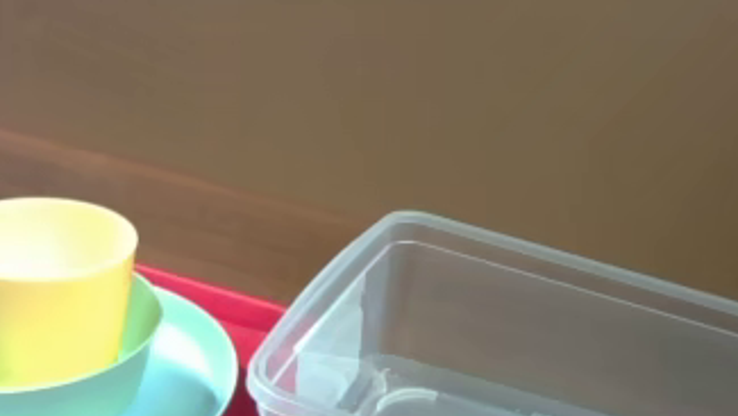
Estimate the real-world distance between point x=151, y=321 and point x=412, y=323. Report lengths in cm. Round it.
Approx. 14 centimetres.

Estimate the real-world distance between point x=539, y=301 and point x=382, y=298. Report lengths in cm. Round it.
Approx. 8 centimetres.

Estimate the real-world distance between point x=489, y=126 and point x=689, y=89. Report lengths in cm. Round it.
Approx. 15 centimetres.

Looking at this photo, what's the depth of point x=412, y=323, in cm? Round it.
Approx. 42 centimetres.

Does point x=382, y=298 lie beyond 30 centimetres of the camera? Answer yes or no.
Yes.

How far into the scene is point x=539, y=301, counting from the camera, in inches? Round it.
Approx. 15 inches.

